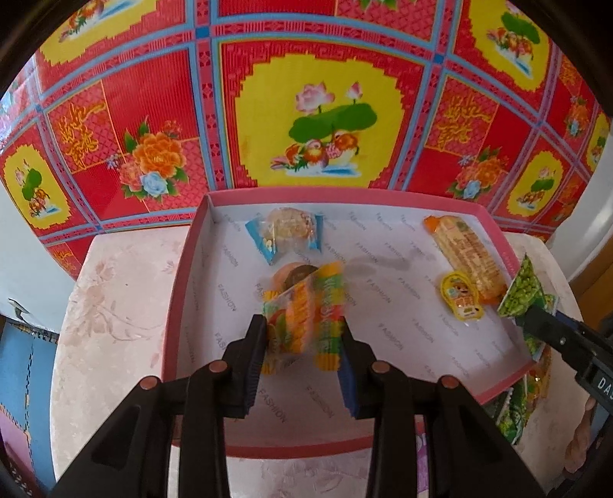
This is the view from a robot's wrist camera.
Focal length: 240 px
the surface at (364, 344)-the surface at (433, 194) closer to camera: surface at (364, 344)
the surface at (475, 354) camera distance (cm): 13.2
camera proximity the surface at (404, 144) vs the surface at (288, 327): surface at (288, 327)
the surface at (371, 261) depth value (cm): 17.7
